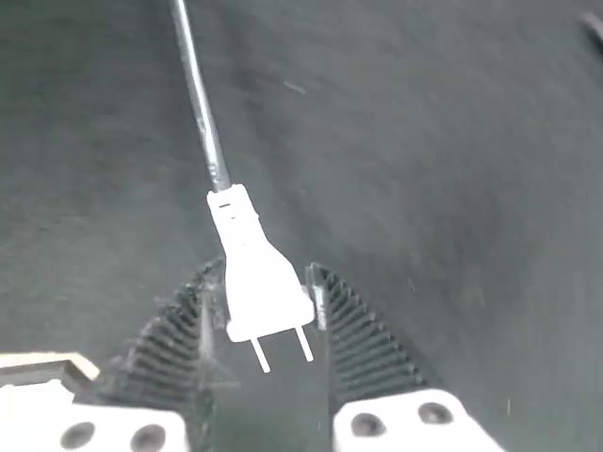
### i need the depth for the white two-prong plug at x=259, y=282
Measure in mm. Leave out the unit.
120

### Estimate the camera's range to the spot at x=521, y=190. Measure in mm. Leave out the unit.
161

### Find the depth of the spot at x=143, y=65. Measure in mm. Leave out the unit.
129

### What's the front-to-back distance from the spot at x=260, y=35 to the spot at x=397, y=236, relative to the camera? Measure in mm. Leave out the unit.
27

